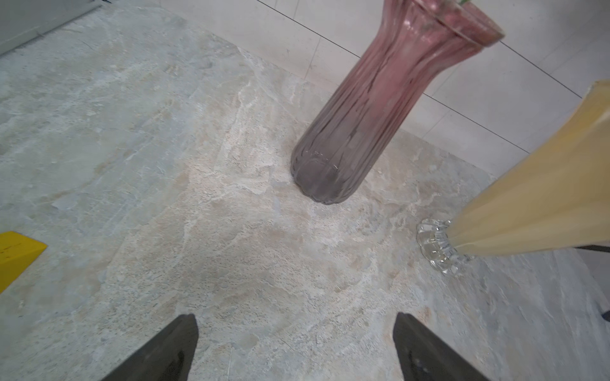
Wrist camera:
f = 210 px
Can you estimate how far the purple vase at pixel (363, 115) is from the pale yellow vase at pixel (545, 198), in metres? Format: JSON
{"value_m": 0.190}
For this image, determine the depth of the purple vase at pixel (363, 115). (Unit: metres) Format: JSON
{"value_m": 0.207}
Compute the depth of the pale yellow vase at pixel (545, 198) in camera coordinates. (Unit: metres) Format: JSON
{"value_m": 0.206}
